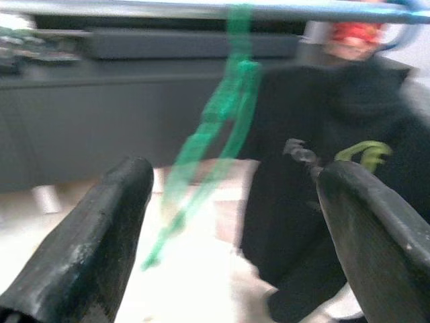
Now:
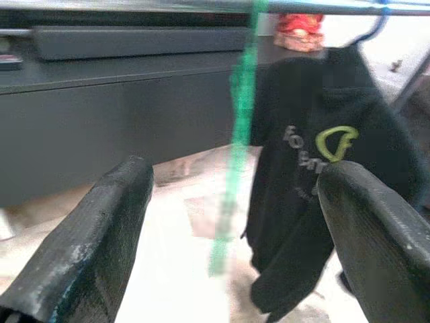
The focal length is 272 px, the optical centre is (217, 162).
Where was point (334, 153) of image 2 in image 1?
hidden
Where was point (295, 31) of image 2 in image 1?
[346, 39]
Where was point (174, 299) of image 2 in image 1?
[187, 295]
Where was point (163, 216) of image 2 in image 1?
[190, 214]
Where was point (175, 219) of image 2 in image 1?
[201, 218]
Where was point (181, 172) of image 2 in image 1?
[212, 173]
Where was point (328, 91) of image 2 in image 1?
[345, 104]
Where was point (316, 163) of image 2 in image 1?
hidden
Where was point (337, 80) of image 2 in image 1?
[354, 93]
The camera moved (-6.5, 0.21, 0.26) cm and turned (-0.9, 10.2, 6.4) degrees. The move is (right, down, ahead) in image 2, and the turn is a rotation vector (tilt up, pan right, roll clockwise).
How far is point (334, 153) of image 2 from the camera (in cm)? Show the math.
Same point in image 1: hidden, so can't triangulate
Estimated depth ~ 42.2 cm
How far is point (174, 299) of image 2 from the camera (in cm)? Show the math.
Same point in image 1: (187, 295)
Lens distortion: small
Corrected for the turn = (187, 295) rotated by (0.9, -10.2, -6.4) degrees = (152, 299)
Parallax in x = 152 - 174 = -22 px
Pixels from centre = 152 - 217 = -65 px
Depth = (focal length * move right - pixels from centre * move ahead) / parallax = (272 * (-6.5) - (-65) * 0.26) / (-22) = (-1768 - (-16.9)) / (-22) = -1751.1 / (-22) = 79.6 cm
